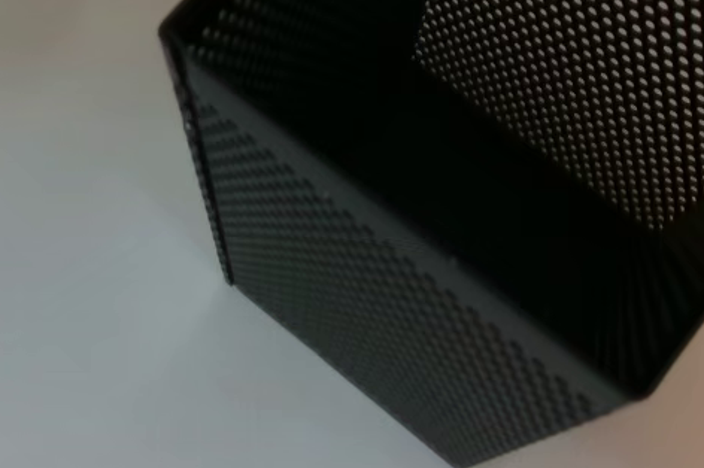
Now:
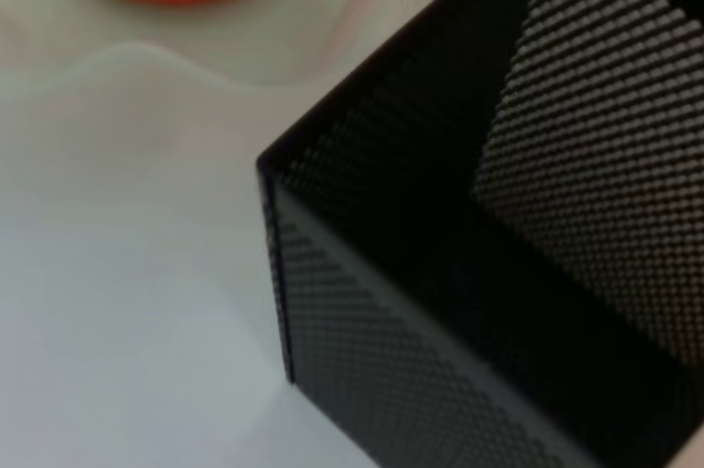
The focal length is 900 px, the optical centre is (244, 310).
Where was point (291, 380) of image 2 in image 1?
[229, 280]
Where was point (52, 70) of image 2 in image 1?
out of view
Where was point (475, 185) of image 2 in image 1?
[418, 46]
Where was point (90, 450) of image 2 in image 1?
[15, 376]
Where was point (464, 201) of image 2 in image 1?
[407, 66]
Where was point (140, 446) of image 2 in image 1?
[71, 366]
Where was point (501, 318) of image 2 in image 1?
[454, 194]
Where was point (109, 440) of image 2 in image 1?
[35, 363]
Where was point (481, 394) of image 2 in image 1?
[446, 293]
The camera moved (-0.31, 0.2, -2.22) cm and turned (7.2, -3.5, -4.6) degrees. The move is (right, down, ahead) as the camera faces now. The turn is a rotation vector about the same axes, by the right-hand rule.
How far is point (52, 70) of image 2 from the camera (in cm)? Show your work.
Match in image 1: out of view, so can't triangulate
Estimated depth ≈ 28.0 cm
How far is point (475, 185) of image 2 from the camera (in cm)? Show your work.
Match in image 1: (418, 46)
Lens distortion: small
Without the rotation = (418, 46) rotated by (-7.2, 3.5, 4.6) degrees = (486, 179)
Shift in x = 486 - 475 = 11 px
Pixels from centre = 486 - 244 = 242 px
Depth = (focal length * move right - pixels from centre * move ahead) / shift = (900 * (-0.31) - 242 * (-2.22)) / 11 = (-279 - (-537.24)) / 11 = 258.24 / 11 = 23.5 cm
